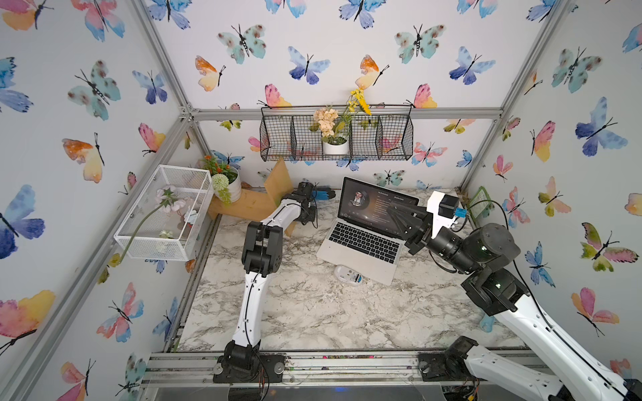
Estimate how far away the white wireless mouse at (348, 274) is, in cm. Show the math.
Endpoints: (334, 269), (362, 280)
Physical size ≈ 10.8 cm
Size in the image = √((362 − 334)² + (280 − 269)²) = 30 px
Focal length ≈ 250 px
Depth = focal length × physical size ÷ size in the image = 250 × 10.8 ÷ 30 = 90.0 cm
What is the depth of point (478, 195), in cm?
115.0
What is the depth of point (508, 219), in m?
0.959
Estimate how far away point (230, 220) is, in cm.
110.7
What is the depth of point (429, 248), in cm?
51.5
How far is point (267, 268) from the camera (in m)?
0.656
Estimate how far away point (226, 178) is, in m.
0.963
